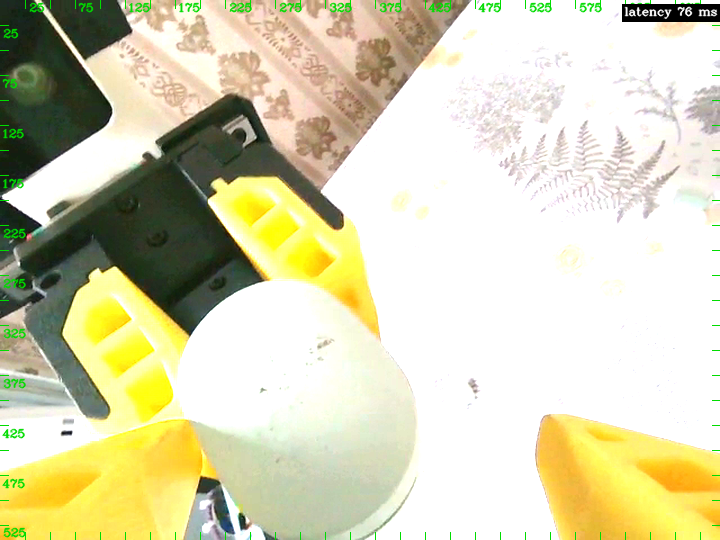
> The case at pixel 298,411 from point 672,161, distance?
Roughly 38.6 cm
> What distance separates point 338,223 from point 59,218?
Roughly 8.4 cm
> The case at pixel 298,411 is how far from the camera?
Roughly 8.2 cm
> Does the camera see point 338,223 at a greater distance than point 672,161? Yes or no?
No
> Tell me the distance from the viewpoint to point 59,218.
Roughly 12.9 cm
